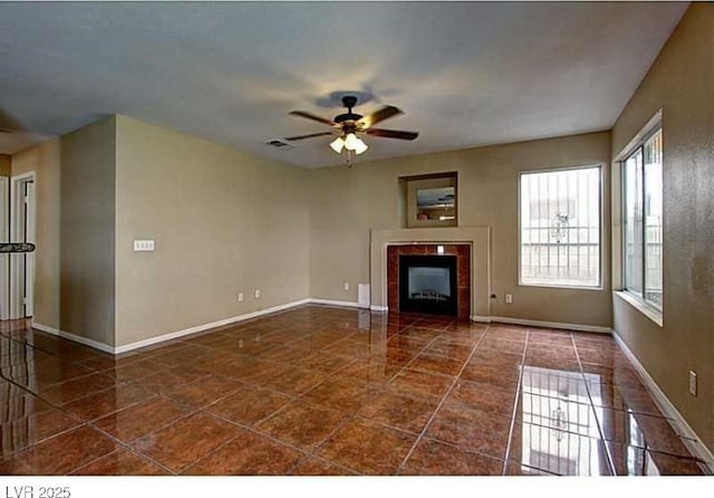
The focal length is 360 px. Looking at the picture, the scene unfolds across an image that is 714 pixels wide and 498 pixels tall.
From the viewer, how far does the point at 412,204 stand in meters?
6.33

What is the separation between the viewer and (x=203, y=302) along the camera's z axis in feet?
16.2

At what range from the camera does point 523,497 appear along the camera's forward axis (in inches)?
66.4

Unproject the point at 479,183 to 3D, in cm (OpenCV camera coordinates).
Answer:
(185, -99, 546)

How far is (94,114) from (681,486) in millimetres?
5570

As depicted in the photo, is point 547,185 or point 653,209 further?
point 547,185

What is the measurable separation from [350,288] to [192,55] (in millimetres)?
4611

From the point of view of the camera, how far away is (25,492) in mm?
1744

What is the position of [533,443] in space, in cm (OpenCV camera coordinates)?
(105, 116, 215)

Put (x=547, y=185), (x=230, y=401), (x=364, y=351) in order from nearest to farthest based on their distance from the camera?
(x=230, y=401), (x=364, y=351), (x=547, y=185)

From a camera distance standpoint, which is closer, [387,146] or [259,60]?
[259,60]

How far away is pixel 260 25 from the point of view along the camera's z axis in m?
2.32

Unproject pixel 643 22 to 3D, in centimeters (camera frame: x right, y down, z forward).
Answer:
(183, -145, 231)

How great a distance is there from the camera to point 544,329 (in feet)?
15.9

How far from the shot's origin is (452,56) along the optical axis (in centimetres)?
273

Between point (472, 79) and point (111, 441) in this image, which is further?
point (472, 79)

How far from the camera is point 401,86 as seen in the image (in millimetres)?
3260

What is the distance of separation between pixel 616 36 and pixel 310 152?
4.09 m

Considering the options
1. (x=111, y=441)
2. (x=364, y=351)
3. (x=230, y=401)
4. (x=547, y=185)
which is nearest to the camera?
(x=111, y=441)

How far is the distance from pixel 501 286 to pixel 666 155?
2.97 meters

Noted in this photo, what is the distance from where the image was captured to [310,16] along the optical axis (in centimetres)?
224

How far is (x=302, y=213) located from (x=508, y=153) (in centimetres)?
369

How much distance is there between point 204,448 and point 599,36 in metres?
3.66
